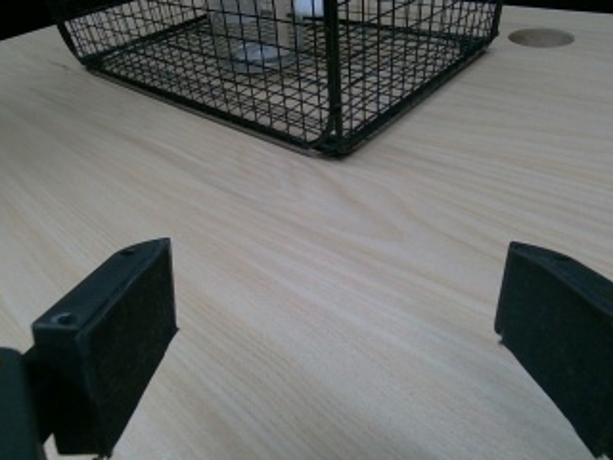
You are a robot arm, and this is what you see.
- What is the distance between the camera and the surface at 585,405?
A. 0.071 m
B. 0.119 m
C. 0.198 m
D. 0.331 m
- A
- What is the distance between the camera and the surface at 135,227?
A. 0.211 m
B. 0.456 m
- A
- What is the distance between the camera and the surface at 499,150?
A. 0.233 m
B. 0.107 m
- A
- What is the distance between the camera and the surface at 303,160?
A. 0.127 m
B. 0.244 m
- B
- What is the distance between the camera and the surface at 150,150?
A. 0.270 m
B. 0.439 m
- A
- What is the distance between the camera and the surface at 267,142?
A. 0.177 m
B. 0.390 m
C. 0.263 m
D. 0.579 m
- C
